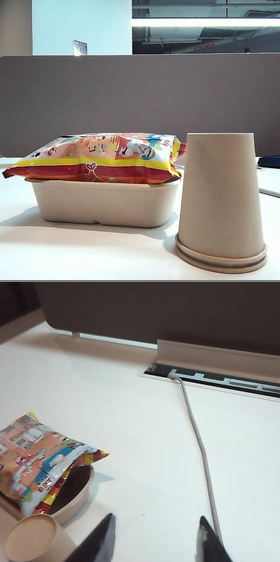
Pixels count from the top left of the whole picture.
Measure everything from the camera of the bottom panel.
the paper cup @ (32,538) horizontal offset from tool tip: Left by 14.8cm
tool-frame up/down offset to the paper cup @ (32,538): Down by 18.4cm
